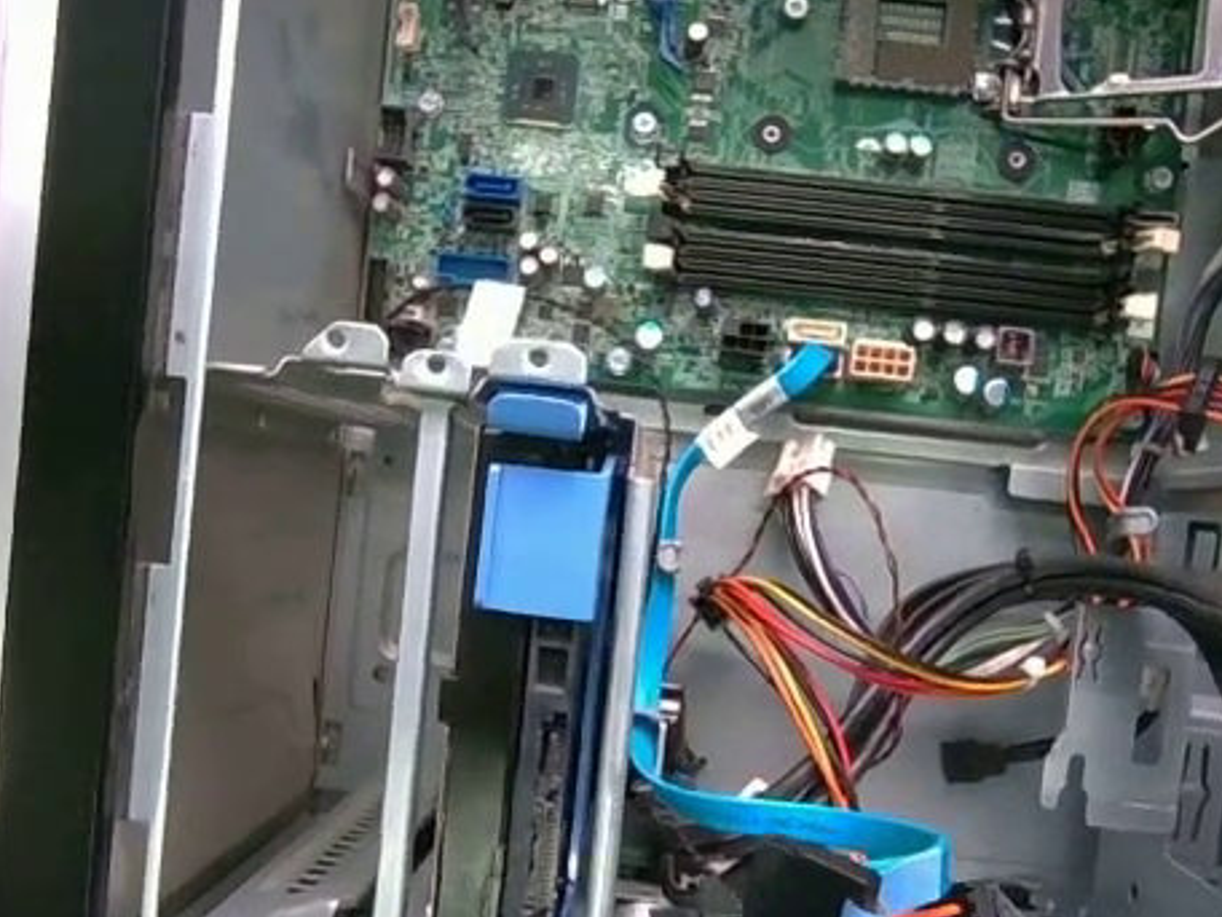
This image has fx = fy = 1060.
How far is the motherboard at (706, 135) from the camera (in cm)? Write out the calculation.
Physical size ≈ 24.5 cm
Endpoints: (380, 112), (1182, 169)
Size in pixels = sqrt((1182 - 380)^2 + (169 - 112)^2) = 804 px
Depth = focal length * physical size / size in pixels = 1060 * 24.5 / 804 = 32.3 cm
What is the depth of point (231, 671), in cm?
26.3
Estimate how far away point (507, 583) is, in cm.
18.9
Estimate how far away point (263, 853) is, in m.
0.271
